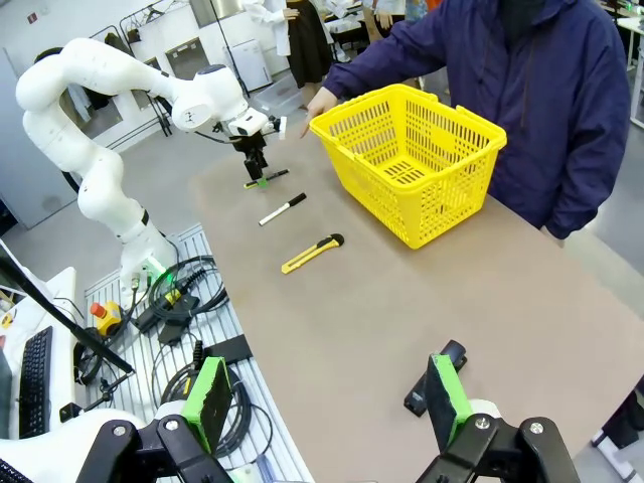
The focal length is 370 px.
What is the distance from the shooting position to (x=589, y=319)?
45.5 cm

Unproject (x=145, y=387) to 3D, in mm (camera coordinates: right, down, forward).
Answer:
(-375, 302, 726)

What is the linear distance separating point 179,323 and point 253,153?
45.4cm

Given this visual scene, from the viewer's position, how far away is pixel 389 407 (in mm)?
513

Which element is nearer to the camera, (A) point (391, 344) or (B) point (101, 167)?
(A) point (391, 344)

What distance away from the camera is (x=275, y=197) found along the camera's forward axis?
38.85 inches

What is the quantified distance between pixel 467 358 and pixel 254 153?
685mm

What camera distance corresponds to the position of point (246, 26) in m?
3.515

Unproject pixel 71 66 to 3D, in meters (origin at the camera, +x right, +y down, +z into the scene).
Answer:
(-0.504, -0.388, 0.579)

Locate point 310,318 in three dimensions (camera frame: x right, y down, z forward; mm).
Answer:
(-5, 123, 682)

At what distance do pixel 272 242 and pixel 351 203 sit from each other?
208mm

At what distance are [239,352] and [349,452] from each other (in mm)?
329

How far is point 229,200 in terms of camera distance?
1.070 metres

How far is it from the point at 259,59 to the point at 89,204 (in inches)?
141.79

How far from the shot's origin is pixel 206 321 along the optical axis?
817 millimetres

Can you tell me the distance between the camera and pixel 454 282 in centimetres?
61.0

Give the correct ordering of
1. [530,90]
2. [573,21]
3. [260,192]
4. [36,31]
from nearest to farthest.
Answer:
[573,21]
[530,90]
[260,192]
[36,31]

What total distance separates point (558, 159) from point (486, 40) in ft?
0.858

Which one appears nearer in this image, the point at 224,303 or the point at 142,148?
the point at 224,303

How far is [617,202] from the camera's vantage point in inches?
56.58

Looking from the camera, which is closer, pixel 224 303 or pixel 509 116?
pixel 509 116

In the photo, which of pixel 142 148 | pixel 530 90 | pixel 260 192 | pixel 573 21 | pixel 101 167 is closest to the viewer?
pixel 573 21

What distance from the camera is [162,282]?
0.904 metres
